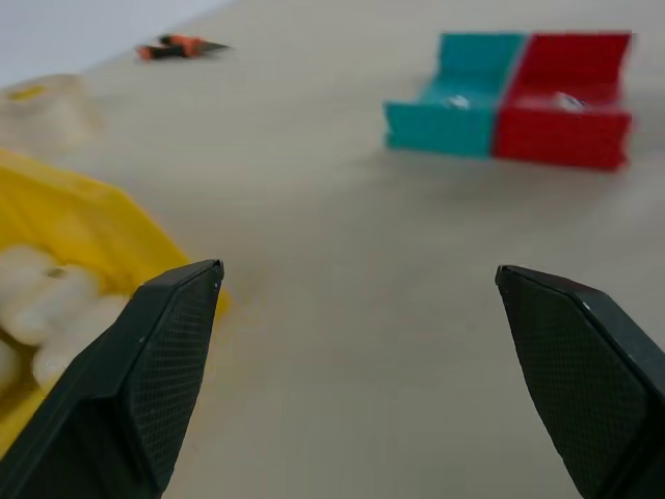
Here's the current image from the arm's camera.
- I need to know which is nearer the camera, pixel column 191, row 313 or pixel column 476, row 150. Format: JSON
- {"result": "pixel column 191, row 313"}
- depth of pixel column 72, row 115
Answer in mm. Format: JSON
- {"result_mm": 408}
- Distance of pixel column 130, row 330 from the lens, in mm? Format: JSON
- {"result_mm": 65}
